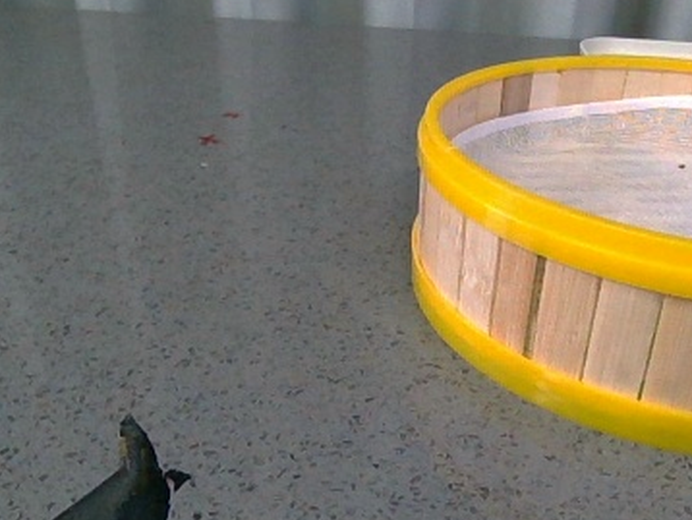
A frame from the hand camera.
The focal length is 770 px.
- Looking at this photo, is the surface at [356, 319] farther from the camera than the surface at [55, 10]?
- no
- Determine the distance from the surface at [246, 466] to the surface at [24, 238].
- 186 millimeters
- Looking at this photo, what's the depth of the surface at [180, 82]?
- 584 millimeters
- If I'm looking through this camera, how far away is the surface at [24, 238]?
- 351 millimeters
